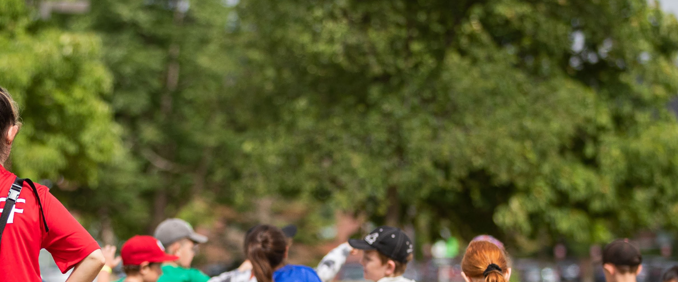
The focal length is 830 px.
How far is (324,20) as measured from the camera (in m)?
14.8

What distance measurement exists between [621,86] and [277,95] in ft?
22.8

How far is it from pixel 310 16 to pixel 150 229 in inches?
715

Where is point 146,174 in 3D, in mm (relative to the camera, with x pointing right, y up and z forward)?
(-7313, -1276, 31538)

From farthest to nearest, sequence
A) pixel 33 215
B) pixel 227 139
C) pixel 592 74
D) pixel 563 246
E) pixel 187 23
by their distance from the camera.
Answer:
pixel 563 246 → pixel 187 23 → pixel 227 139 → pixel 592 74 → pixel 33 215

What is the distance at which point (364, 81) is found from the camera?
1583 centimetres

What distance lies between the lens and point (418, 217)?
689 inches

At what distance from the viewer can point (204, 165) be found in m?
30.5

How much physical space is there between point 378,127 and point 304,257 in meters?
25.3

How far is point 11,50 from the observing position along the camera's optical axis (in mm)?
15370

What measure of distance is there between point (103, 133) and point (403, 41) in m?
6.62

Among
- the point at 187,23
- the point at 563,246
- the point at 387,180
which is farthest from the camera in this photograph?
the point at 563,246

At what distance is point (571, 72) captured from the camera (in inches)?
671

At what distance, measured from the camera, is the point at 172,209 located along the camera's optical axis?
106 ft

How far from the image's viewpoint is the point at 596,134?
16172 millimetres

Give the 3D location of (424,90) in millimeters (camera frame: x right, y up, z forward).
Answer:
(1528, 902, 14916)

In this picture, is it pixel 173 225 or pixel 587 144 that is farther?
pixel 587 144

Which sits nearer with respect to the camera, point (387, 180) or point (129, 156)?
point (387, 180)

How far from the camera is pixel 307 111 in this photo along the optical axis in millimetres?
15735

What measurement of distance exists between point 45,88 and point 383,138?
22.0 feet

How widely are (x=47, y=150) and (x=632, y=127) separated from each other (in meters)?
11.3

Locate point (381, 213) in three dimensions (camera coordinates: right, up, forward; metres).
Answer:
(0.83, -1.41, 16.23)

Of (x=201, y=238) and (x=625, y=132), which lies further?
(x=625, y=132)
